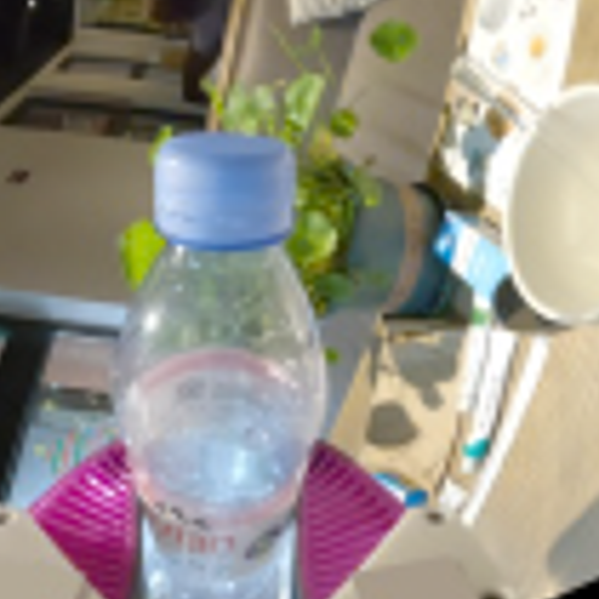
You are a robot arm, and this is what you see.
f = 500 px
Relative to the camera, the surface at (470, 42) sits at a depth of 42.5 cm.
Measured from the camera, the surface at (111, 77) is 462.5 cm away.
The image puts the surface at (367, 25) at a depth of 113.6 cm.
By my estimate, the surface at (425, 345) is 44.9 cm from the camera.
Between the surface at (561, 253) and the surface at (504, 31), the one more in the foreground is the surface at (561, 253).
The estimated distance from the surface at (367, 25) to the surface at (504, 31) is 89.4 cm.
